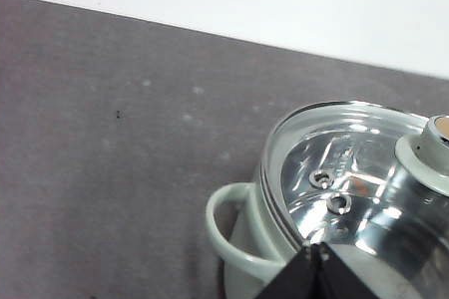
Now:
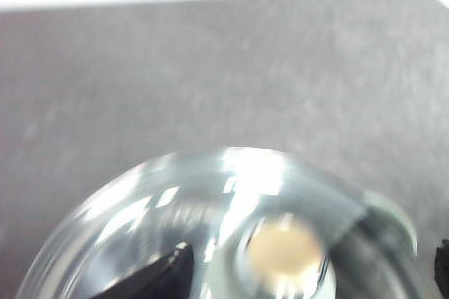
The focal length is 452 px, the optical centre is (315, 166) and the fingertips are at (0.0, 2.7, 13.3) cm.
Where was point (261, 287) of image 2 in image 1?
[444, 136]
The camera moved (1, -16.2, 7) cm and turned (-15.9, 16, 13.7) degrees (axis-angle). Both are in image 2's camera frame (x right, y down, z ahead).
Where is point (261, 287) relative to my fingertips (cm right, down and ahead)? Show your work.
In image 1: (444, 136)
Lens distortion: small
With the camera's turn undone = (444, 136) rotated by (15.9, -16, -13.7) degrees = (292, -8)
Parallax in y = -8 - 287 = -295 px
Pixels from centre = -8 - 166 = -174 px
Depth = (focal length × move down - pixels from centre × move ahead) / parallax = (452 × (-16.2) - (-174) × 7) / (-295) = (-7322.4 - (-1218)) / (-295) = -6104.4 / (-295) = 20.7 cm
Right of the camera = (x - centre x) × depth / focal length = (261 - 315) × 20.7 / 452 = -2.5 cm
Down from the camera = (y - centre y) × depth / focal length = (287 - 166) × 20.7 / 452 = 5.5 cm
From the fingertips = (right, down, depth) - fingertips = (-2.5, 5.5, 20.7) - (0.0, 2.7, 13.3) = (-2.5, 2.8, 7.4) cm
Between the fingers? no
